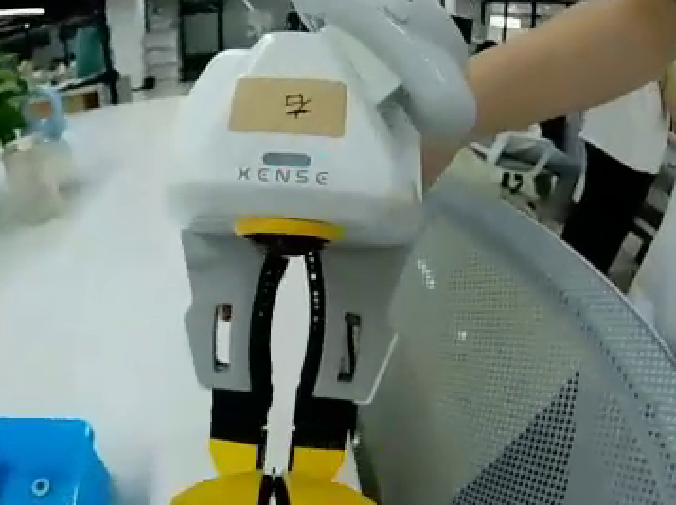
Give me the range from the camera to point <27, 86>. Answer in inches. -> 19.4 inches
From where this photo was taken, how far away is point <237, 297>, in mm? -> 145 millimetres
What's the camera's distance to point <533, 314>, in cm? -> 21.4 centimetres
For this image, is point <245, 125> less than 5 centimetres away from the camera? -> no
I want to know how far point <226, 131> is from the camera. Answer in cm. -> 8.2 centimetres
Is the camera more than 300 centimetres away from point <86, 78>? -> no
